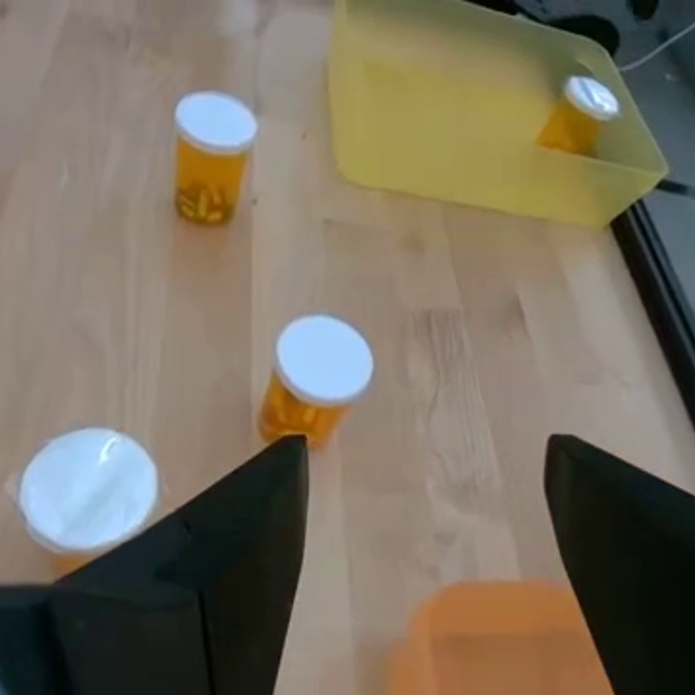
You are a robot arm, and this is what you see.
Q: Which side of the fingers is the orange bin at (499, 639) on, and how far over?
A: 2.1 in right.
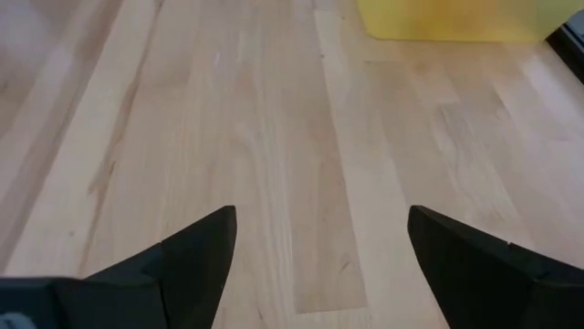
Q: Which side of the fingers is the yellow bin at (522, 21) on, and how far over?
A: 10.1 in right.
